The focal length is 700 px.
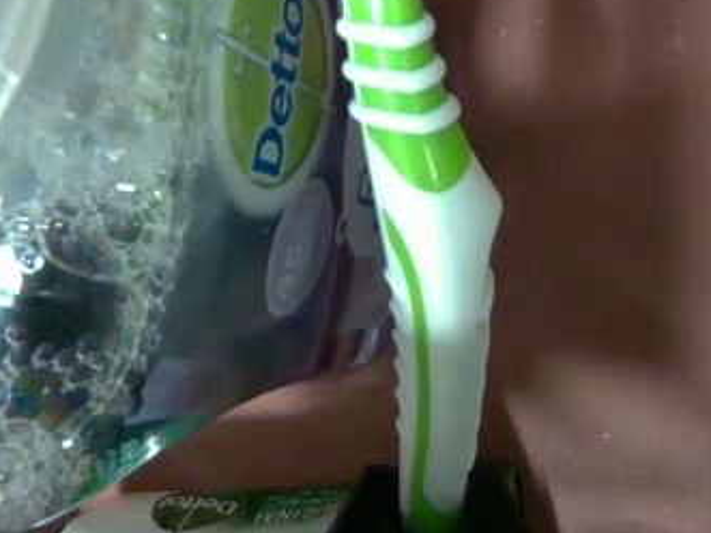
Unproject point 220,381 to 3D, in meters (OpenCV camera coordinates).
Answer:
(-0.012, 0.011, 0.066)

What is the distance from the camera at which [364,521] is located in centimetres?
7.5

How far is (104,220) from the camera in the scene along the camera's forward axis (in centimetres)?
4.8

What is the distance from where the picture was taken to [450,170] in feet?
0.222

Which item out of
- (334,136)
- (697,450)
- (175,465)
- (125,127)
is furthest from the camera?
(175,465)

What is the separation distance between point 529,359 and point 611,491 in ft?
0.094

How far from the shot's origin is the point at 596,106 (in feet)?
0.426

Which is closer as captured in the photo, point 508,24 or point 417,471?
point 417,471

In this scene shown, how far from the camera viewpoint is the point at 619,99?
0.422ft

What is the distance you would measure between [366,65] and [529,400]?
87 mm

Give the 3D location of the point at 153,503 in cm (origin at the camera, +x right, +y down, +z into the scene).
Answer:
(-3.8, 4.5, 13.8)

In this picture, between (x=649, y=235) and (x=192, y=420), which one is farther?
(x=649, y=235)

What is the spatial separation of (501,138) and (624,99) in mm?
24

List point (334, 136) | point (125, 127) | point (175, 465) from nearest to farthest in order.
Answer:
point (125, 127) < point (334, 136) < point (175, 465)

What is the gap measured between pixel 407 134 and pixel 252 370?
28 mm

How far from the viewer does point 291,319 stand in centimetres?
7.6

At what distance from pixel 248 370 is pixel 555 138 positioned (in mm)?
86

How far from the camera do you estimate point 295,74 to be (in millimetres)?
63

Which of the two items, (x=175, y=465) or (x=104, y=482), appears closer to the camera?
(x=104, y=482)

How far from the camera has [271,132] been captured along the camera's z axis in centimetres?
6.0

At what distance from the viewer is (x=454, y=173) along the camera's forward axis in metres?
0.068

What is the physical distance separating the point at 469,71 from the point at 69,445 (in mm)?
107

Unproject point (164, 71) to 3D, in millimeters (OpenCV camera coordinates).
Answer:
(-13, -13, 47)
